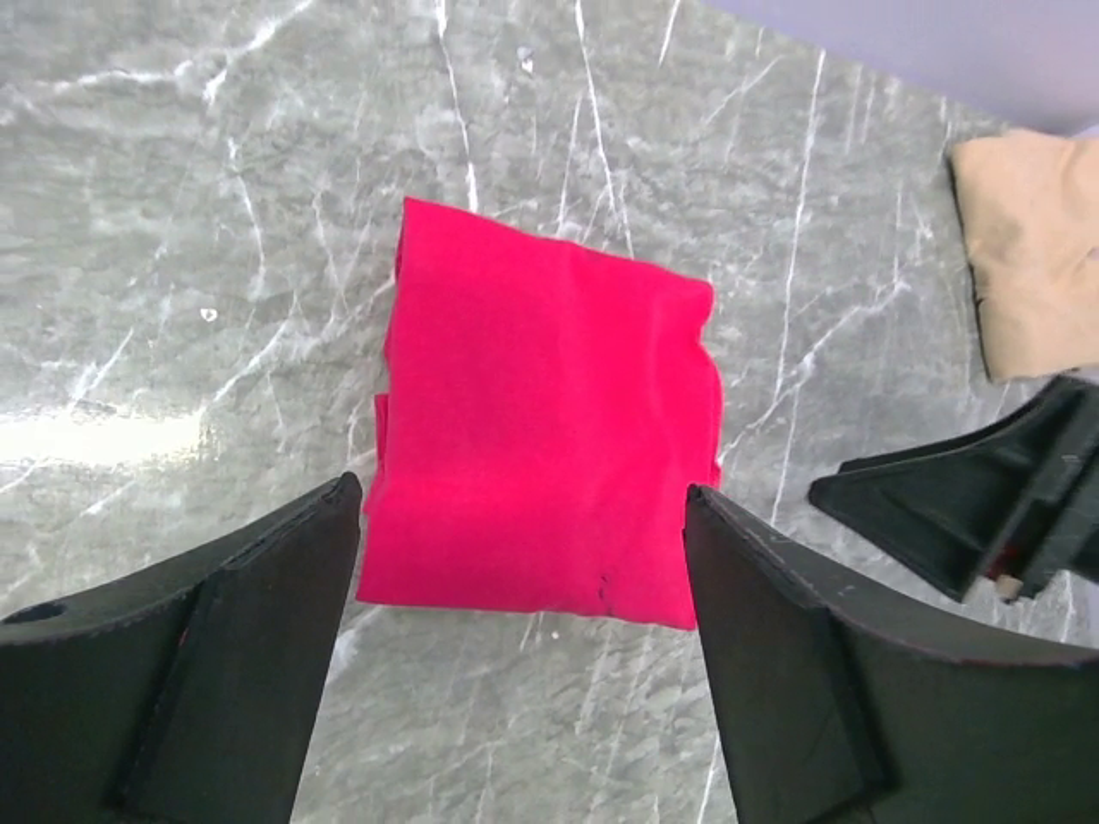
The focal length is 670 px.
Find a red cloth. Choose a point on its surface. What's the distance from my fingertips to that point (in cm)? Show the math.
Where the fingertips would meet: at (520, 496), depth ≈ 14.9 cm
Red cloth: at (552, 407), depth ≈ 37.1 cm
Ahead = object depth - fingertip depth = 37.1 - 14.9 = 22.2 cm
Right of the fingertips ≈ 0.9 cm
Down from the fingertips ≈ -2.2 cm
Straight-line distance = √(ahead² + right² + down²) = √(22.2² + 0.9² + (-2.2)²) = 22.3 cm
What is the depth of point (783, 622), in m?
0.088
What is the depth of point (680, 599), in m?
0.396
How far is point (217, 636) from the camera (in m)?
0.088
